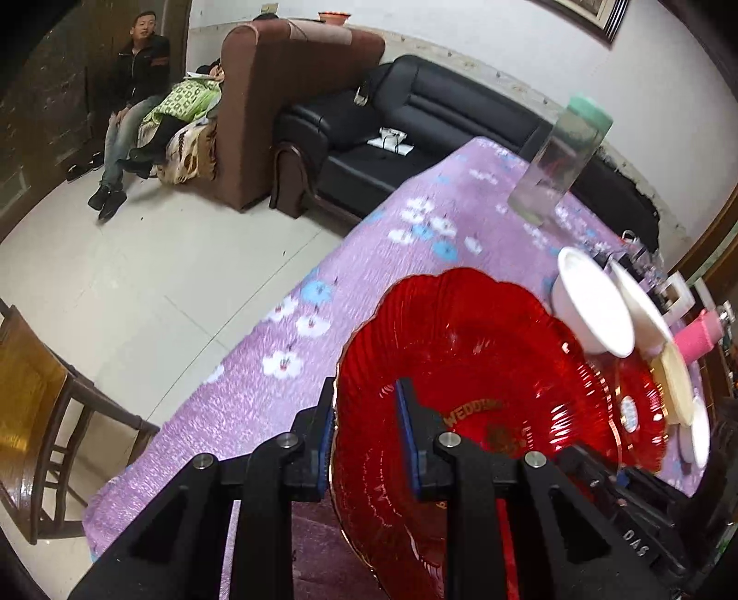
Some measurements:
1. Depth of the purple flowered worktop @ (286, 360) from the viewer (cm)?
The purple flowered worktop @ (286, 360) sits about 15.0 cm away.
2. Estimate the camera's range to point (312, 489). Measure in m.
0.062 m.
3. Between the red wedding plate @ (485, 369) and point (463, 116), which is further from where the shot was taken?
The more distant is point (463, 116).
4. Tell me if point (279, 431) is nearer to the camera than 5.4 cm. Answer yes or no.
No
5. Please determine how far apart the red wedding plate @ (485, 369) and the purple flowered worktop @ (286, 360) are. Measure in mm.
The distance is about 122 mm.
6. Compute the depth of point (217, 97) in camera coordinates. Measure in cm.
The camera is 94.9 cm from point (217, 97).
